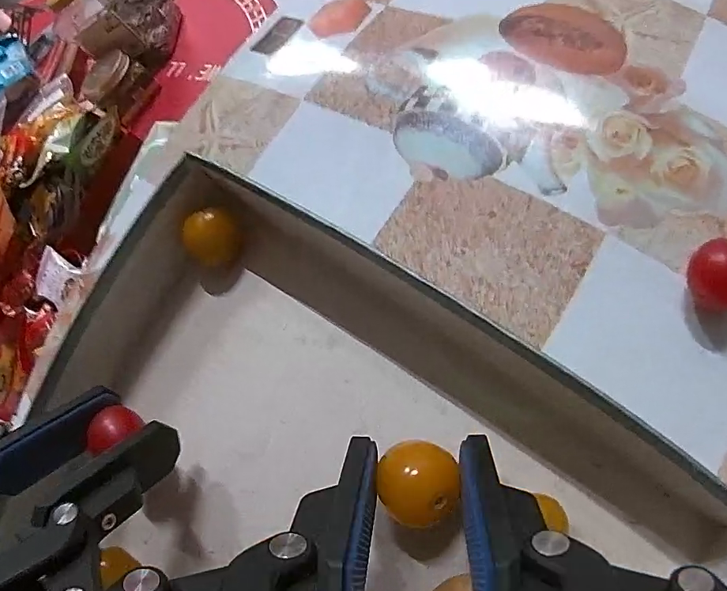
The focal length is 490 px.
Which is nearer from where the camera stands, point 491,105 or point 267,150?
point 491,105

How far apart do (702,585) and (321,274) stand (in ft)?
0.457

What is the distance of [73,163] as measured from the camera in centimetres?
41.6

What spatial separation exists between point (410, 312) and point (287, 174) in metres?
0.081

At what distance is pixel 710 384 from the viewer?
114 millimetres

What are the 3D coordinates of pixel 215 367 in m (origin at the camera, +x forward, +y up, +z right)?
(0.166, -0.025, -0.053)

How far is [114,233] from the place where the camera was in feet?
0.700

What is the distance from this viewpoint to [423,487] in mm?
111

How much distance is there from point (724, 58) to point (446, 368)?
16.9 cm

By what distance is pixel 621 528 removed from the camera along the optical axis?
11.0cm

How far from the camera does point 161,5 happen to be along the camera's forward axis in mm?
567

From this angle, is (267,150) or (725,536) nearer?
(725,536)

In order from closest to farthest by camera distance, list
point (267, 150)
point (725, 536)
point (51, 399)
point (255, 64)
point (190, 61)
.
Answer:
point (725, 536) → point (51, 399) → point (267, 150) → point (255, 64) → point (190, 61)

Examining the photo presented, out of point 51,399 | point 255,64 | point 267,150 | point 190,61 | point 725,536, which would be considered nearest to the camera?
point 725,536

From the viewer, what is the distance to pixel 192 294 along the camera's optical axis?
0.590 ft

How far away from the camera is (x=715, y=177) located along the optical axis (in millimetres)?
130

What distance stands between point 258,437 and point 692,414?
13.6 centimetres

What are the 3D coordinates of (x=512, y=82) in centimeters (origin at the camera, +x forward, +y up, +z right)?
(16.5, 8.1, 5.4)

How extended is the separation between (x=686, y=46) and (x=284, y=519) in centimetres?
23.2

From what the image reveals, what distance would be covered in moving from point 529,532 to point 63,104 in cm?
68.1

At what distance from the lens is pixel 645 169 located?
0.457 ft

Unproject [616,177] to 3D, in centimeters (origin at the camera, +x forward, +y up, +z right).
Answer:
(14.2, 4.0, 8.2)

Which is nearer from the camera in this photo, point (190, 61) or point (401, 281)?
point (401, 281)
